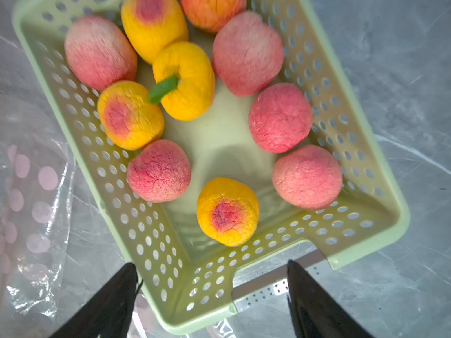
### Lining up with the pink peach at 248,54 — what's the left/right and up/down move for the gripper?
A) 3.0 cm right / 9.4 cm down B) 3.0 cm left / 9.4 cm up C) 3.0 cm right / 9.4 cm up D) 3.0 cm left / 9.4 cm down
C

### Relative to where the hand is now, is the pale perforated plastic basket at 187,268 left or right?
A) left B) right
A

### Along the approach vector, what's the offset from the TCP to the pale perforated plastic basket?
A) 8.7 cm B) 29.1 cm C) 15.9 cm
A

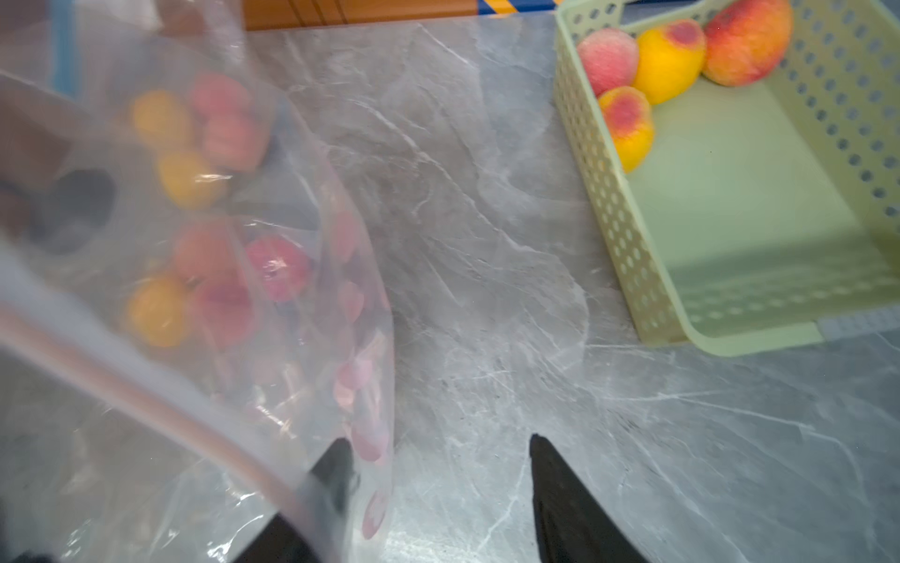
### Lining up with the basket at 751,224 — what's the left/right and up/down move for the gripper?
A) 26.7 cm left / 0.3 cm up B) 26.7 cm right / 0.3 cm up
B

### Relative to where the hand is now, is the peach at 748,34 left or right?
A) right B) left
A

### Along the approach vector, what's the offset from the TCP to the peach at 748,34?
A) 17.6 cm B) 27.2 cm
B

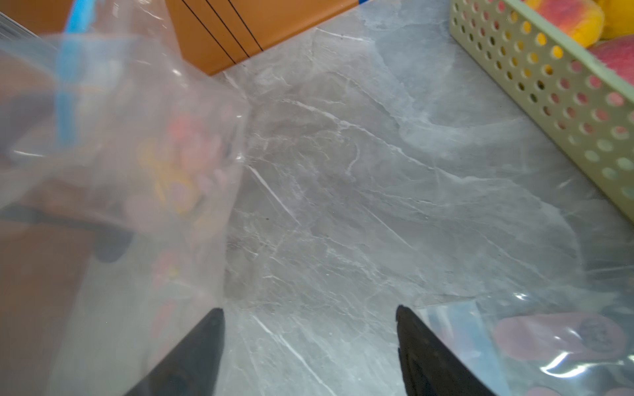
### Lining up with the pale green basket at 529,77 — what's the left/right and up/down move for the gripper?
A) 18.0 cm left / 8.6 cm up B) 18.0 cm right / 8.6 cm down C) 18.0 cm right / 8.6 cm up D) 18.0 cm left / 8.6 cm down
C

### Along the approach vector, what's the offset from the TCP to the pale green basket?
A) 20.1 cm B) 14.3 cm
B

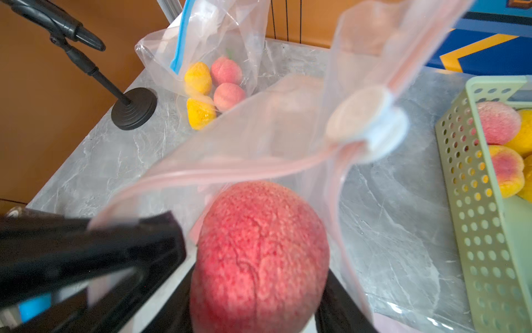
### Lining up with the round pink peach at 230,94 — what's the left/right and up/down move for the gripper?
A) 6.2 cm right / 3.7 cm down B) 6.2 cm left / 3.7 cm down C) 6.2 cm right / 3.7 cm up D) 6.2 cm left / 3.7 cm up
D

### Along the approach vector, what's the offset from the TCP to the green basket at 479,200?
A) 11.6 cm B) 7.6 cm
A

